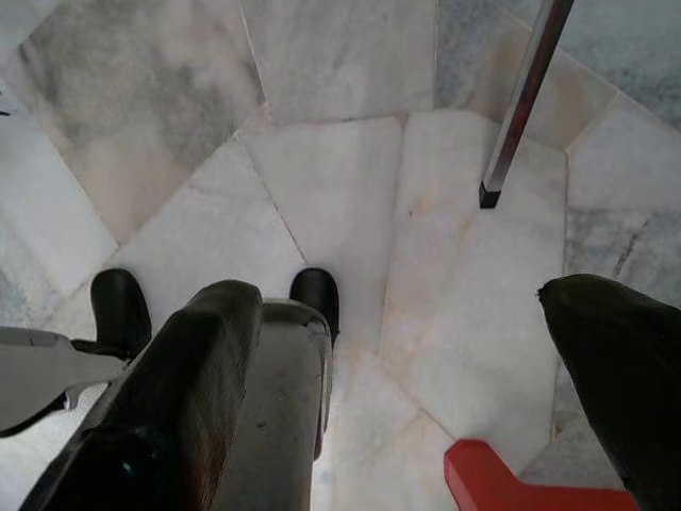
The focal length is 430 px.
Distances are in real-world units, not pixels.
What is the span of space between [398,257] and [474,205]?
0.13 m

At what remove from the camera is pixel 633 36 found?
61.8 cm

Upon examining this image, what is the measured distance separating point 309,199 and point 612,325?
0.56 m

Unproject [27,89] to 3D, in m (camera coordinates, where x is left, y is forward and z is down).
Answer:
(0.466, 0.628, -0.241)

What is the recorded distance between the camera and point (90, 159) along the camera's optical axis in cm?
62.7

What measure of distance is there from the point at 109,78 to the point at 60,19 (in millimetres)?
113

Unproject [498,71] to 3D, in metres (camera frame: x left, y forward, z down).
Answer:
(-0.226, 0.617, -0.261)

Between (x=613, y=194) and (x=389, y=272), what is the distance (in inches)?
13.60

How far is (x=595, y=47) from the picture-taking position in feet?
2.03

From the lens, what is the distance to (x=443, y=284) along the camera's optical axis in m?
0.62

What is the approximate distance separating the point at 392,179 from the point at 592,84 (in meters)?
0.32

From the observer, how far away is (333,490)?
633 millimetres

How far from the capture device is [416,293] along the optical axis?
625mm

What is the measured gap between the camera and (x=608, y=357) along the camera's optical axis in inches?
3.04

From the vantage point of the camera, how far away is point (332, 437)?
24.85 inches

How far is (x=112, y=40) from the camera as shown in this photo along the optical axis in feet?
2.05

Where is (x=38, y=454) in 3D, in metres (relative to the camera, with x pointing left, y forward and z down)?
(0.454, 0.637, 0.301)

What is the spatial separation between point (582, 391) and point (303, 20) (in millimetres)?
654
